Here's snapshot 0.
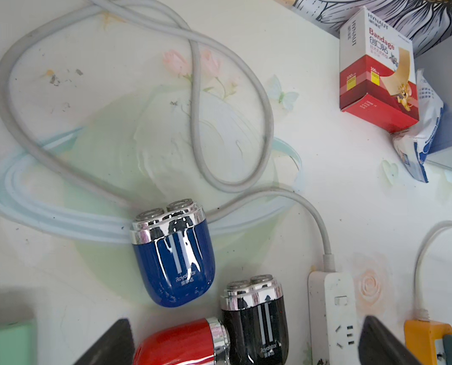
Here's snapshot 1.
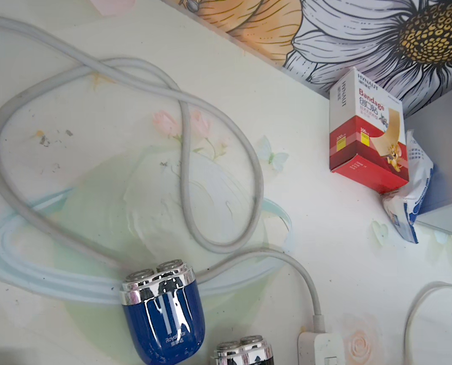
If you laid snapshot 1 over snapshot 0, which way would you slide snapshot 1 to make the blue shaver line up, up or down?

up

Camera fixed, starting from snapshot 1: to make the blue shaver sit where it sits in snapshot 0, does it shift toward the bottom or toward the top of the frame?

toward the top

